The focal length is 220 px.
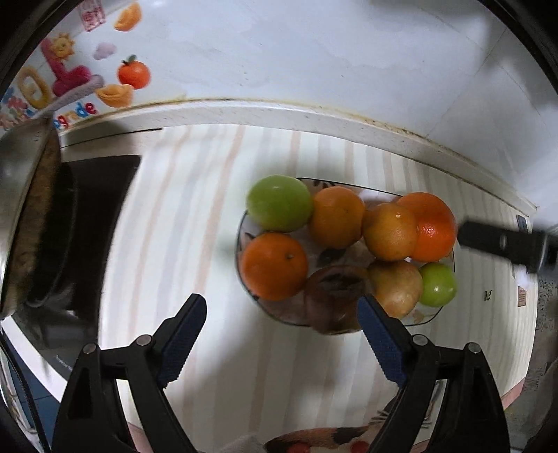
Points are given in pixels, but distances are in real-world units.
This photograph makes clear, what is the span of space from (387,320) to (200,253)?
0.665 feet

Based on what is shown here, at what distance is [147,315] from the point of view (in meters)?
0.204

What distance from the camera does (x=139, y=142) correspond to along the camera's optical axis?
271mm

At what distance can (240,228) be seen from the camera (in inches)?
8.32

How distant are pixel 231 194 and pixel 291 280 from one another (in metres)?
0.135

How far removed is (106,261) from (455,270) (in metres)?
0.500

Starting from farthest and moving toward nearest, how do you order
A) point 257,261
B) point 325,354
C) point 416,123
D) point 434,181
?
point 434,181 > point 416,123 > point 325,354 > point 257,261

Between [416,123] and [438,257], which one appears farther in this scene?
[416,123]

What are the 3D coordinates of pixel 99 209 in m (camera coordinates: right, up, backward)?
(-0.270, 0.040, -0.231)

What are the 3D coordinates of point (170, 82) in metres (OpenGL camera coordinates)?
(-0.154, 0.213, -0.208)

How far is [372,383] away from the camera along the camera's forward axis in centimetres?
19.6

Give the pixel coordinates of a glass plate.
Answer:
(428, 312)

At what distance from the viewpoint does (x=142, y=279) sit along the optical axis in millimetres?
215

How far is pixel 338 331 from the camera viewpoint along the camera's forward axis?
15.3cm

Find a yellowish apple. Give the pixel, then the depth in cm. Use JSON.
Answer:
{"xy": [396, 288], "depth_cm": 16.6}

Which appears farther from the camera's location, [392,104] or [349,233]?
[392,104]

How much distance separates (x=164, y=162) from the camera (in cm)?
26.1

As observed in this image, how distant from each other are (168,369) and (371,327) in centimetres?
9.4

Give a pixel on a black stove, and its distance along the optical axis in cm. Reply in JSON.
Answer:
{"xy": [101, 195], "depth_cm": 23.7}

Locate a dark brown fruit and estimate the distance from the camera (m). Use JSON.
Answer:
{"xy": [335, 289], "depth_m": 0.152}

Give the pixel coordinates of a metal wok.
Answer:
[24,216]

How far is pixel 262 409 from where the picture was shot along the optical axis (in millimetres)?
183
